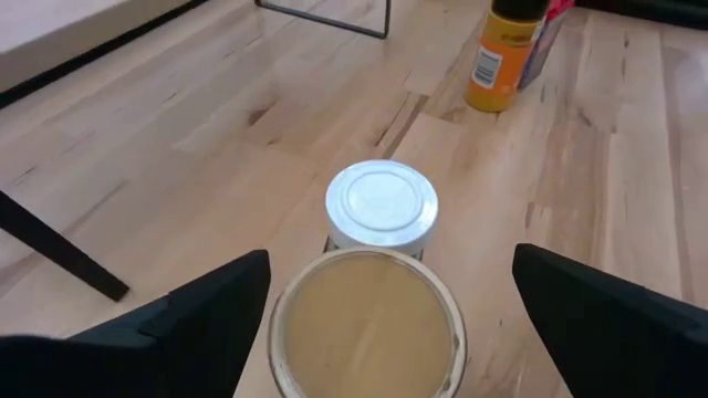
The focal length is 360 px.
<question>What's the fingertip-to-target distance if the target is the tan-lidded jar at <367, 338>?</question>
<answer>2.3 cm</answer>
